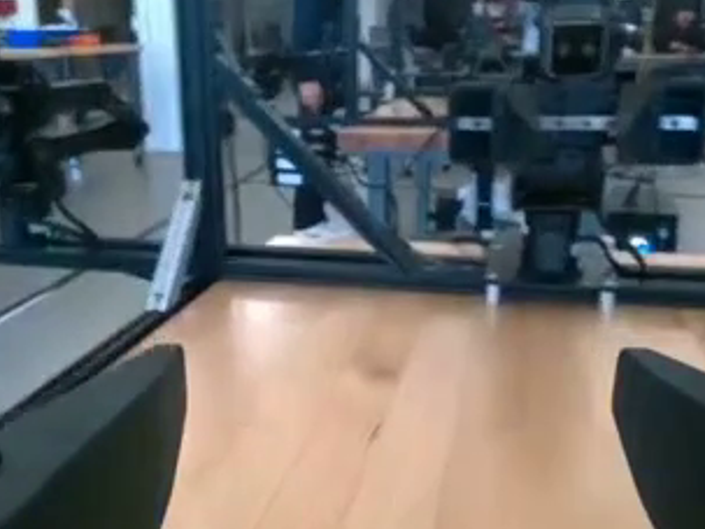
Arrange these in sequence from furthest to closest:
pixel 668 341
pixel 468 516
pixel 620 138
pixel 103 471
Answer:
pixel 668 341 > pixel 620 138 > pixel 468 516 > pixel 103 471

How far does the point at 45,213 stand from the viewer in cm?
87.6

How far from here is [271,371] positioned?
59.4cm

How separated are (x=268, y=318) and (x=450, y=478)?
0.301 meters

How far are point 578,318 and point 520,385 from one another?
15.9 cm

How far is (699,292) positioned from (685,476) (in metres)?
0.692

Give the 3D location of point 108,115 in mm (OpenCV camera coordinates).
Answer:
(-327, -199, 1000)

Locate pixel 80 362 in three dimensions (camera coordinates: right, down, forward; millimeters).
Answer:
(-221, 79, 608)

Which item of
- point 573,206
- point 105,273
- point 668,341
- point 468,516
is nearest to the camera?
point 468,516

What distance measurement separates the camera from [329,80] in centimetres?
228.9

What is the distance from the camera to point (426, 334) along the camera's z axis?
2.178 ft

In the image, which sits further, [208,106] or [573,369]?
[208,106]

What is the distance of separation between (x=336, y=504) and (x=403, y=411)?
0.119m

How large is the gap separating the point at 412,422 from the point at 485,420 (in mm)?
49

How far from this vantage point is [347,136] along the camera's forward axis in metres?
2.054

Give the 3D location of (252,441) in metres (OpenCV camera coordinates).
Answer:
(-0.065, 0.115, 0.493)

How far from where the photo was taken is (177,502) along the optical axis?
0.431 m

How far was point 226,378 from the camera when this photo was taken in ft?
1.924

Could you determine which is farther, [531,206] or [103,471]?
[531,206]

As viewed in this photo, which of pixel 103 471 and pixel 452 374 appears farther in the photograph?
pixel 452 374

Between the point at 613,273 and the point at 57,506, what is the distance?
74.8 cm

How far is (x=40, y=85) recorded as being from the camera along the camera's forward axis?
86.1 centimetres

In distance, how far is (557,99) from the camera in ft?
1.896
